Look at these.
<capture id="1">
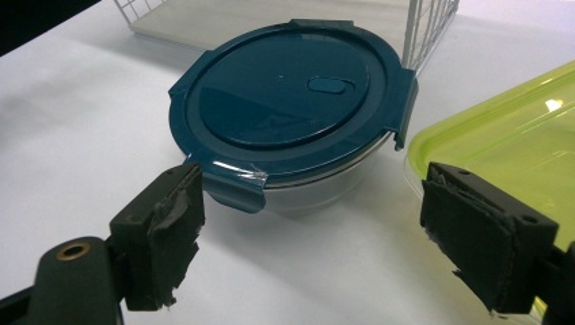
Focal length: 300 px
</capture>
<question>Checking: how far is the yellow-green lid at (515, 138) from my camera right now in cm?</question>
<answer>About 21.0 cm</answer>
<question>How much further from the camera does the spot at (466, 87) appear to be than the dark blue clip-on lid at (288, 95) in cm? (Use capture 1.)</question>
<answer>About 7.1 cm</answer>
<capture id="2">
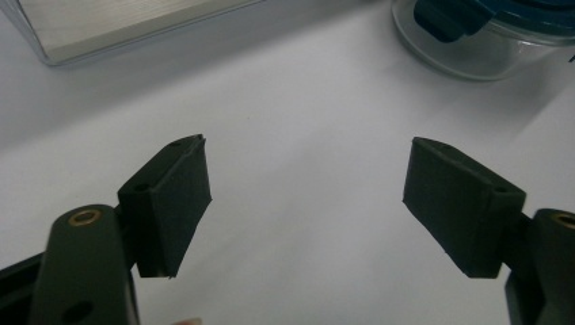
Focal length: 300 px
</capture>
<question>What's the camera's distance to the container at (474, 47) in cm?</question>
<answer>About 25.8 cm</answer>
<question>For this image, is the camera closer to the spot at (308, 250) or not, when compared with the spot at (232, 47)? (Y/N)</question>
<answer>Y</answer>
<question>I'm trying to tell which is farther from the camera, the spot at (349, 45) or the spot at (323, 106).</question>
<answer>The spot at (349, 45)</answer>
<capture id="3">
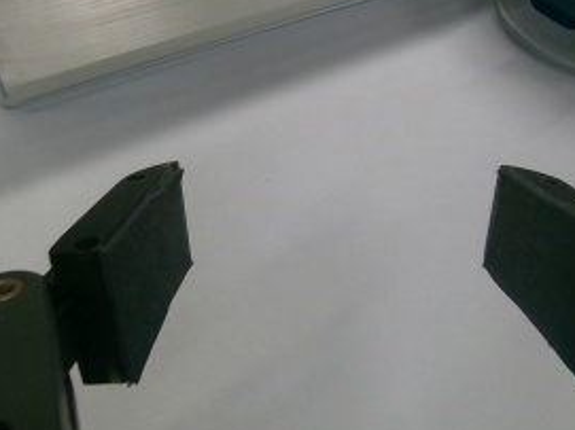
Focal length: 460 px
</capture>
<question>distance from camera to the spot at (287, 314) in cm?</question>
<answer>About 18.4 cm</answer>
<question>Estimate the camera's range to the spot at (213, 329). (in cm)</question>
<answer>About 17.8 cm</answer>
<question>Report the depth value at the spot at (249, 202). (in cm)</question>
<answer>About 21.0 cm</answer>
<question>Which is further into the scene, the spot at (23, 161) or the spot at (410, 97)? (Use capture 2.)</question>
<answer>The spot at (410, 97)</answer>
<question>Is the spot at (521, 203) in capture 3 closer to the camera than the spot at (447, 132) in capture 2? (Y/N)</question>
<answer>Y</answer>
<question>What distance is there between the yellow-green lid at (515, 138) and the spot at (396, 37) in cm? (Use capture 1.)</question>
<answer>About 14.5 cm</answer>
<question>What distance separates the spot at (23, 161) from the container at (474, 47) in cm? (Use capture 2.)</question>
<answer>About 34.0 cm</answer>
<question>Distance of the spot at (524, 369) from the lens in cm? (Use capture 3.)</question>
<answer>About 18.2 cm</answer>
